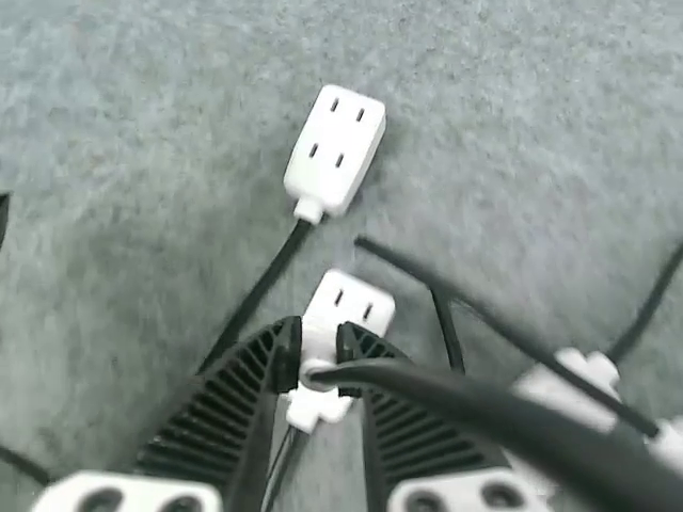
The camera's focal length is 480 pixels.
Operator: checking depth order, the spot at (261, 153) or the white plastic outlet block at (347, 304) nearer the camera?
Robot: The white plastic outlet block at (347, 304).
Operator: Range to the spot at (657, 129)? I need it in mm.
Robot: 225 millimeters.
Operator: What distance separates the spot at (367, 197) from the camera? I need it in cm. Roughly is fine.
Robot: 22 centimeters.
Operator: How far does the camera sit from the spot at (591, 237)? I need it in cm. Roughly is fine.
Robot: 21 centimeters.
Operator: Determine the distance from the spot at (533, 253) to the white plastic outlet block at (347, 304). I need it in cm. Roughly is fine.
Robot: 8 centimeters.
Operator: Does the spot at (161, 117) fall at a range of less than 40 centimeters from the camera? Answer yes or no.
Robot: Yes.
